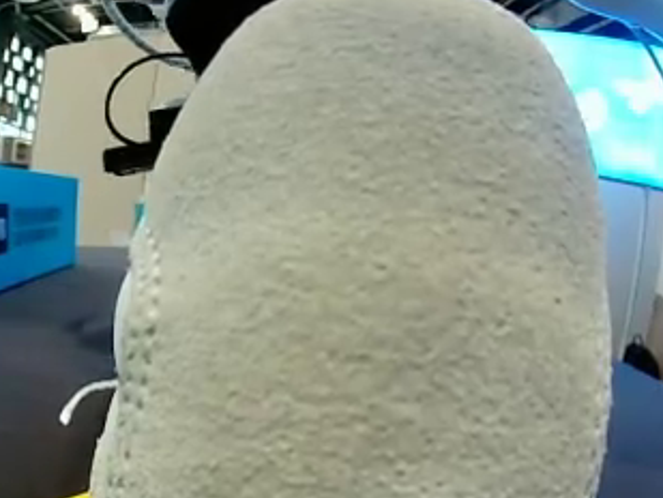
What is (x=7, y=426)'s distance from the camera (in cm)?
15.6

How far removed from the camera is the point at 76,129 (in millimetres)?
2308

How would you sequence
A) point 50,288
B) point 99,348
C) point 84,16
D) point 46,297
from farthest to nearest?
point 84,16
point 50,288
point 46,297
point 99,348

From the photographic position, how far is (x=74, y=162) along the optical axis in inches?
91.36

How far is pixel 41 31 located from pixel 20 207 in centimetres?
730.0

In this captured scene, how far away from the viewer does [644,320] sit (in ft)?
7.947

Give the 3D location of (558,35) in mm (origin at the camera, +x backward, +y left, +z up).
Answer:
(-1680, -1005, 981)

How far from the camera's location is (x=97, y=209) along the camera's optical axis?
2.336 metres

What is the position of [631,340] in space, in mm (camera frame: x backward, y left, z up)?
(-2339, -1881, -487)

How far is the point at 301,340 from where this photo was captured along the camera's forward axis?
0.145 ft

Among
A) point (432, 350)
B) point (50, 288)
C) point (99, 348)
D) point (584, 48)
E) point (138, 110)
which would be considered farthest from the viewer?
point (138, 110)

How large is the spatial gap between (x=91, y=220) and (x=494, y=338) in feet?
8.806

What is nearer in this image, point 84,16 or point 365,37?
point 365,37

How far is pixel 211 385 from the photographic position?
0.144ft

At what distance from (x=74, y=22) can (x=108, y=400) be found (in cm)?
763.0

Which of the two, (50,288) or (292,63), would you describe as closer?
(292,63)

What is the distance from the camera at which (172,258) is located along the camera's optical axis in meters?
0.049

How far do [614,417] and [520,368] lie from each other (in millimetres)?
271

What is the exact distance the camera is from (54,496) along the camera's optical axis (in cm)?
11.8

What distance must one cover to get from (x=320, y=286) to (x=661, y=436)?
0.286 metres

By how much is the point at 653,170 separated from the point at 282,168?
2.013m

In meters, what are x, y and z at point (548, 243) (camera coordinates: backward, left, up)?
(-0.050, -0.026, 0.001)

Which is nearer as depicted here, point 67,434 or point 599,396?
point 599,396
